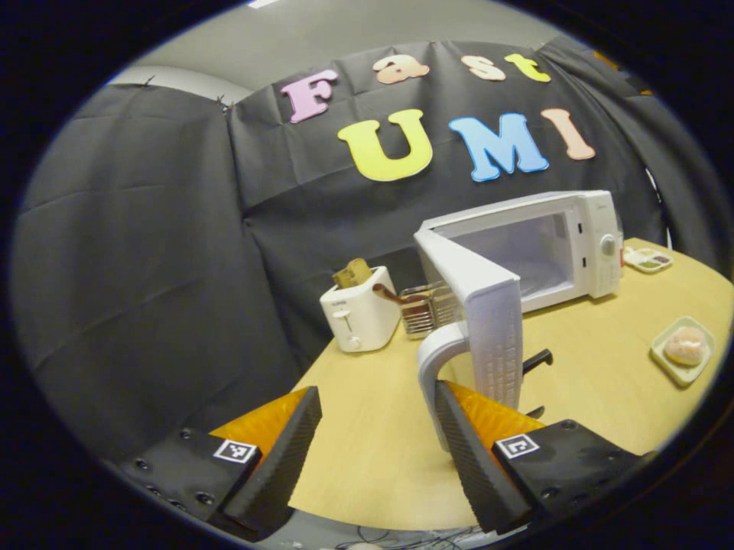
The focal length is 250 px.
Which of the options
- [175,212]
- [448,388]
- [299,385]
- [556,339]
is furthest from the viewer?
[175,212]

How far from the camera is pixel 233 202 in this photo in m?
0.855

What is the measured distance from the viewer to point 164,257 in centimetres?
57.3

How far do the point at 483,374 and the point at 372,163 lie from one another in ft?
2.992

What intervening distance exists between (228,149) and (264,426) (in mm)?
1228

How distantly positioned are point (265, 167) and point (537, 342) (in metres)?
1.135

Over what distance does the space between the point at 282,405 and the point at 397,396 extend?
321 millimetres

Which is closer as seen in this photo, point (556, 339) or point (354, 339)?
point (556, 339)

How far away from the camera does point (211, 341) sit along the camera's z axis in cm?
65.2

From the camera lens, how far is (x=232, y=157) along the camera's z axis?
88.7cm

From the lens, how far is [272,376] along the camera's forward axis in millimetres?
802

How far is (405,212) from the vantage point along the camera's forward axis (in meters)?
0.863

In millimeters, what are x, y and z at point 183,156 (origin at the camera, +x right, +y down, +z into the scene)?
(-738, -538, 656)

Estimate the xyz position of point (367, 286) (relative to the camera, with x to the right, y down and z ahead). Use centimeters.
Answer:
(0.1, 3.0, 54.7)

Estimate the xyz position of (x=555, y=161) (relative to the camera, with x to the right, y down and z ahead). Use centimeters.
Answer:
(79.0, -55.0, 69.1)

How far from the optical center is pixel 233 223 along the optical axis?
83.8 centimetres

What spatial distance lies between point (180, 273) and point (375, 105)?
104.7 centimetres

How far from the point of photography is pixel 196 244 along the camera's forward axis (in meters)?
0.687

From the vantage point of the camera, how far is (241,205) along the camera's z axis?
2.971ft

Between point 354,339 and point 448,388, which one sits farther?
point 354,339

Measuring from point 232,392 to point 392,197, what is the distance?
97.4cm

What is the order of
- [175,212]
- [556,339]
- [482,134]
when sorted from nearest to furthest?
[556,339] < [175,212] < [482,134]

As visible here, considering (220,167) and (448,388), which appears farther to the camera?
(220,167)
